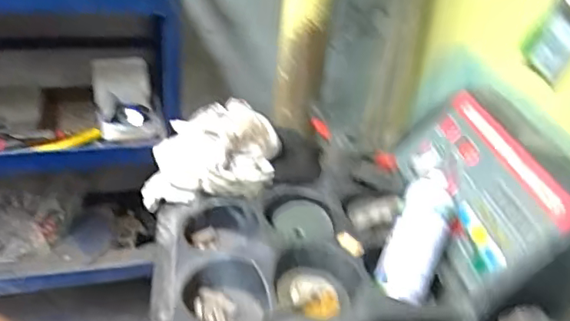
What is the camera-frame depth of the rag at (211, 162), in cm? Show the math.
Edge pixels: (152, 148), (282, 148)
Actual size across the view ~ 20.7 cm
Apparent size = 282 - 152 = 130 px
Focal length ~ 550 px
Depth = focal length * actual size / apparent size = 550 * 20.7 / 130 = 87.6 cm
